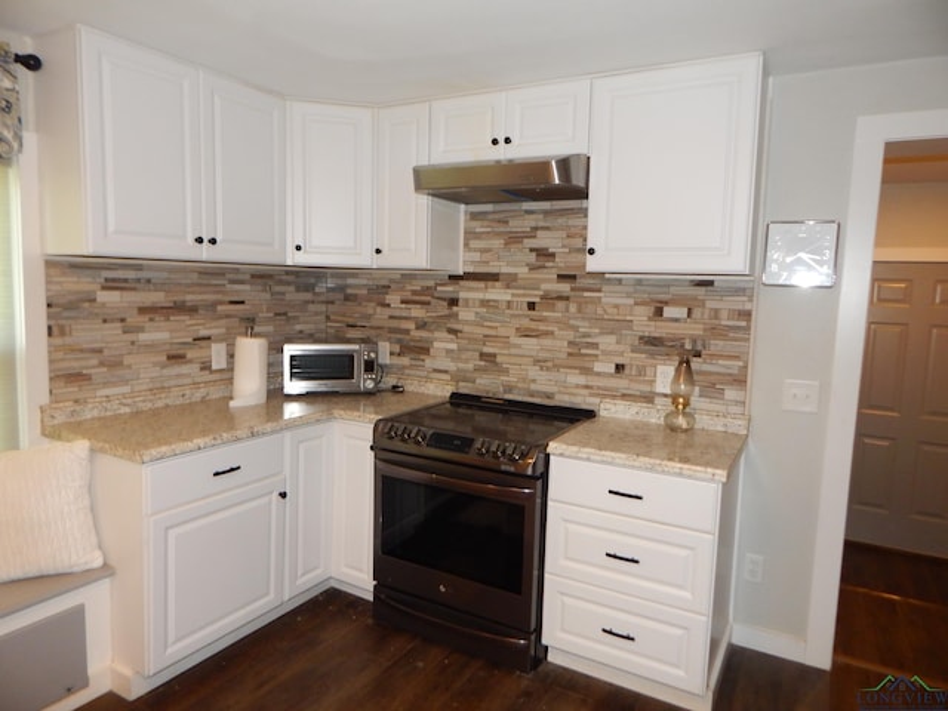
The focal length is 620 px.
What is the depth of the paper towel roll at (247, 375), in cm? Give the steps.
Edges: (252, 336), (247, 406)
True span: about 30.8 cm
Apparent span = sqrt((252 - 247)^2 + (406 - 336)^2) = 70 px
Distance from the camera = focal length * true span / apparent span = 620 * 30.8 / 70 = 272.8 cm
